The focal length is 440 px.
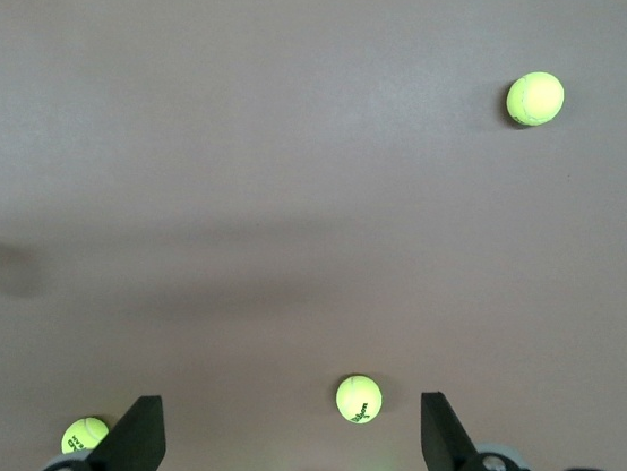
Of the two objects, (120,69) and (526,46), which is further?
(120,69)

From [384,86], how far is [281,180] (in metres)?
0.193

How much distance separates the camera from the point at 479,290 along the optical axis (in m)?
0.646

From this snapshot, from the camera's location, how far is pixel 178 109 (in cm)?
62.5

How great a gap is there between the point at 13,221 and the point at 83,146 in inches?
6.61

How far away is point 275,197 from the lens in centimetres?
64.0

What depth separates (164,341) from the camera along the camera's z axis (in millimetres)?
698

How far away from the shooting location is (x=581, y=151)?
59.7cm

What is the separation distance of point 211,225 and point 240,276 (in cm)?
8.8

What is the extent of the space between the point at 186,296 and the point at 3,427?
414 millimetres

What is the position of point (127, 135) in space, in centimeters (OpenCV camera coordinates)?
(-26.9, -14.5, 63.8)

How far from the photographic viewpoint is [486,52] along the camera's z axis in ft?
1.905

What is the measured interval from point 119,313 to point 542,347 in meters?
0.659

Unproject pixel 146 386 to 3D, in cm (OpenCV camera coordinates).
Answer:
(-27.3, 24.8, 71.6)

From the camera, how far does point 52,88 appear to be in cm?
63.2

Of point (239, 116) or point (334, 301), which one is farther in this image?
point (334, 301)

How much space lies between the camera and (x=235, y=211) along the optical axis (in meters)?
0.648

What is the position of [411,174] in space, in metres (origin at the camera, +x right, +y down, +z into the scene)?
(0.139, -0.086, 0.620)

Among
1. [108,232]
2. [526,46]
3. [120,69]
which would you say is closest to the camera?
[526,46]

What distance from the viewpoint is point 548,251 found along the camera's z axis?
24.69 inches

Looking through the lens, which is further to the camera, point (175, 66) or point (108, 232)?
point (108, 232)

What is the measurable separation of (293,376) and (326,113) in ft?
1.329

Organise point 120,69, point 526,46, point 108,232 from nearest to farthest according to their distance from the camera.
point 526,46
point 120,69
point 108,232
